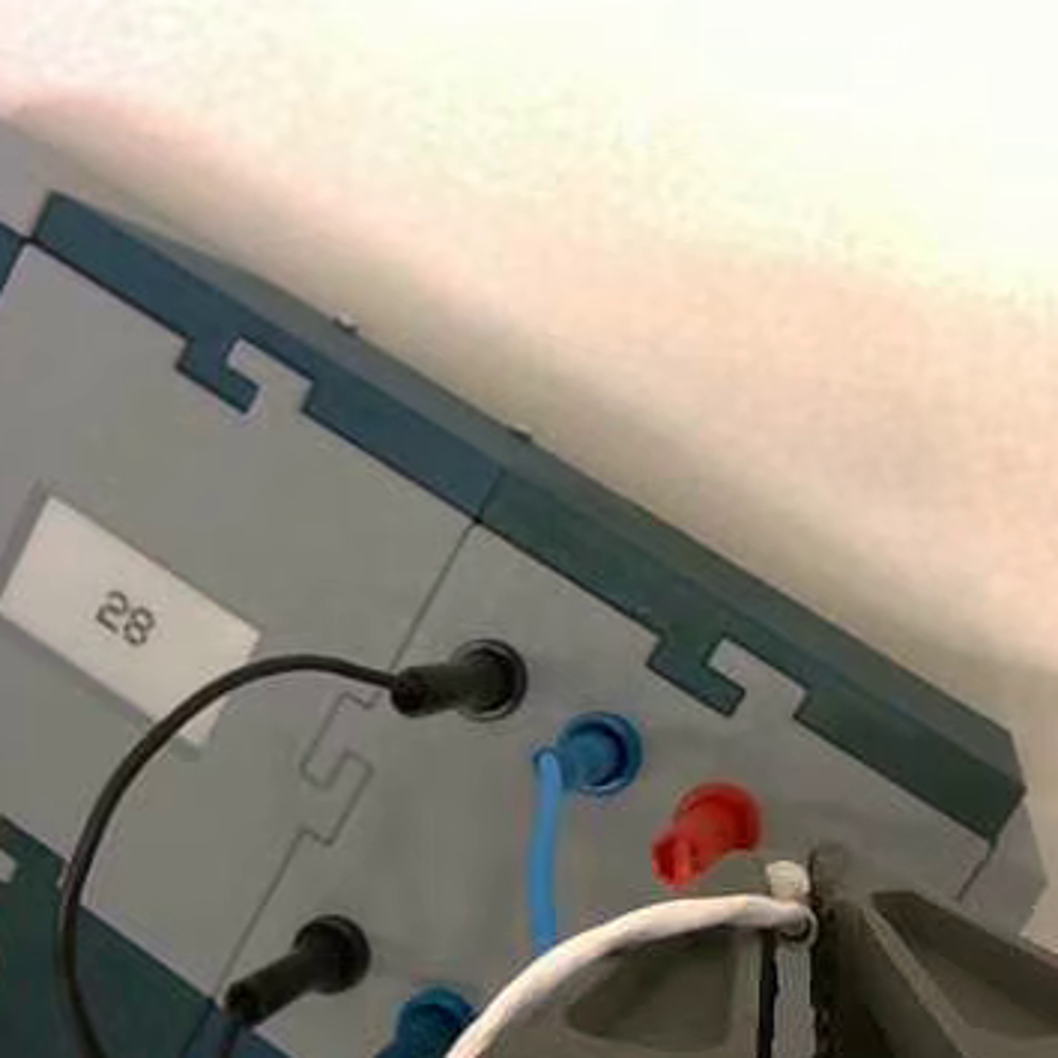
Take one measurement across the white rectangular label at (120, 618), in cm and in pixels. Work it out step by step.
True size: about 2.3 cm
Edges: (86, 670), (156, 566)
Size in pixels = sqrt((156 - 86)^2 + (670 - 566)^2) = 125 px
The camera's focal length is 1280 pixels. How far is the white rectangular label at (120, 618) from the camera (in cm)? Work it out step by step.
Distance from the camera = focal length * true size / size in pixels = 1280 * 2.3 / 125 = 23.6 cm
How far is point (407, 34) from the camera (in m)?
0.304
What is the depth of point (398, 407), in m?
0.215
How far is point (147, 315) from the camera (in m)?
0.223
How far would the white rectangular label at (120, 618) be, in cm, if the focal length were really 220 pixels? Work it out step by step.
Distance from the camera = focal length * true size / size in pixels = 220 * 2.3 / 125 = 4.0 cm
